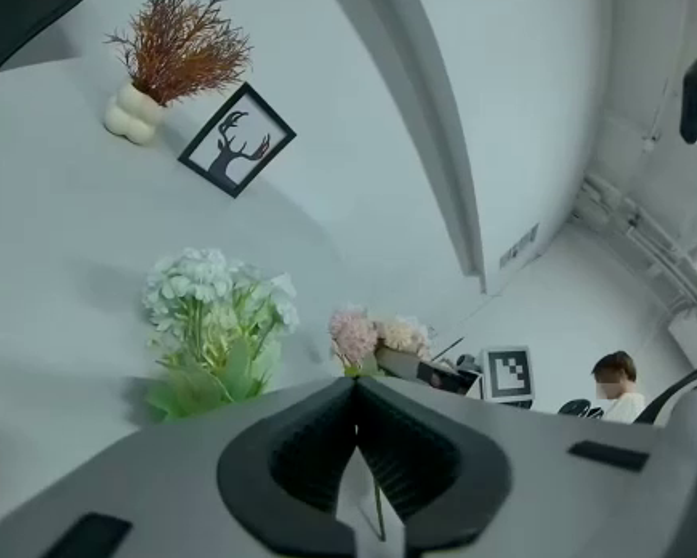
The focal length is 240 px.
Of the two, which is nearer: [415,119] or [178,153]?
[178,153]

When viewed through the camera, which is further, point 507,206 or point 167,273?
point 507,206

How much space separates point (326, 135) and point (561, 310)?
2.983 metres

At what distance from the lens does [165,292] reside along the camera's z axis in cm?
14.1

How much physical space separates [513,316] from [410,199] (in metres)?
2.199

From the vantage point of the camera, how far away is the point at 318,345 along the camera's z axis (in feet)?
1.283

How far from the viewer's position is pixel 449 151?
103.4 cm

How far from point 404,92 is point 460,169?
506mm

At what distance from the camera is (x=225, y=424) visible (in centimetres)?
6.8

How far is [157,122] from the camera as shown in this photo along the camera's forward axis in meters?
0.289

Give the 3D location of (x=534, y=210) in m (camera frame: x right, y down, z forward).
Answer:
(1.580, -0.564, 1.692)

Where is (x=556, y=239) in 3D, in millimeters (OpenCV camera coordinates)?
(2653, -470, 2467)

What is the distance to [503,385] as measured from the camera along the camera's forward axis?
223 mm

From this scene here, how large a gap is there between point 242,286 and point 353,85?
82.8 centimetres

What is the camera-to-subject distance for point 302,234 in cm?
72.9

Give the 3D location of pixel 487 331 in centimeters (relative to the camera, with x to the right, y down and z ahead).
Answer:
(161.3, 62.2, 254.8)

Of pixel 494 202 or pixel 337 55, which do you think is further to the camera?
pixel 494 202

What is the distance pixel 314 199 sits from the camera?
37.44 inches

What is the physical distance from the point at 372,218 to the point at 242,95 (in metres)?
0.885

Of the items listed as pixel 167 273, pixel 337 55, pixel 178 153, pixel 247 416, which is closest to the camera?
pixel 247 416

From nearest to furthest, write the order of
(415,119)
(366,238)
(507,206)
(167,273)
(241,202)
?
(167,273) < (241,202) < (415,119) < (366,238) < (507,206)

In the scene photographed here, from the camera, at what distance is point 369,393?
0.096 meters

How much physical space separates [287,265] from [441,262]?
1623mm
